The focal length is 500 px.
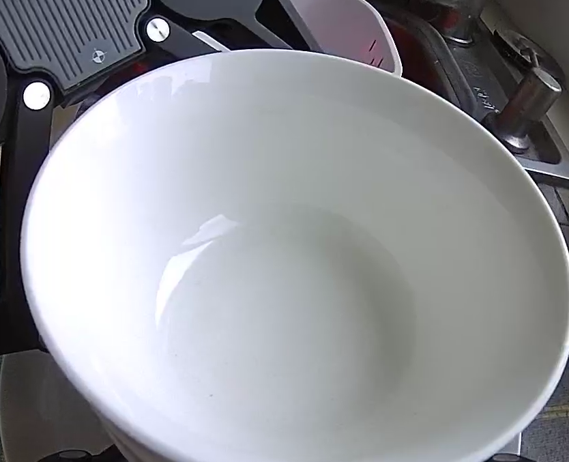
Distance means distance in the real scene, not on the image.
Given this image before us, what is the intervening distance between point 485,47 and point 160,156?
44.1 centimetres

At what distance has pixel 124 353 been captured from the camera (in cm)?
9.8

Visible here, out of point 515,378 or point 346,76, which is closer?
point 515,378

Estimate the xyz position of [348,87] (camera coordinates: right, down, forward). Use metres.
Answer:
(0.016, -0.037, 0.126)

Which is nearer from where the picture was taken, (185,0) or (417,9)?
(185,0)

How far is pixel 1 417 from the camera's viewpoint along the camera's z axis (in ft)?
0.43

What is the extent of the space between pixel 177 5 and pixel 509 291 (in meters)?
0.12

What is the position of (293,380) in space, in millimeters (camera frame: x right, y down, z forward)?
(2, 34, 114)

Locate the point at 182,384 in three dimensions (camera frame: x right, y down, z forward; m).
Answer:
(-0.023, 0.034, 0.109)

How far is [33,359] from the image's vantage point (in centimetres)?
15.2

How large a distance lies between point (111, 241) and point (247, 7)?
0.09 meters

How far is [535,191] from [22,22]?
0.13 m

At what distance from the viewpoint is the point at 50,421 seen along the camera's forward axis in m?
0.14

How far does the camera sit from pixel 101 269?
99 mm

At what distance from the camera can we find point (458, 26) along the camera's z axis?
0.45m

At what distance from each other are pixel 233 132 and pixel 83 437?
10.9 centimetres

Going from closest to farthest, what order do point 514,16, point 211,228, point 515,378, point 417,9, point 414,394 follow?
point 515,378
point 414,394
point 211,228
point 417,9
point 514,16

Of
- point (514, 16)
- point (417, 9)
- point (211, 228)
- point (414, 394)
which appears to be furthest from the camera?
point (514, 16)

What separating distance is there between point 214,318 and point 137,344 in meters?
0.02

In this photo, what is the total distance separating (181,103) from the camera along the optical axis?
0.372 ft

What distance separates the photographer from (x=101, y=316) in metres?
0.09

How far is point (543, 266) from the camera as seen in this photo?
0.10 metres

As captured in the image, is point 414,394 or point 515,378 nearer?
point 515,378
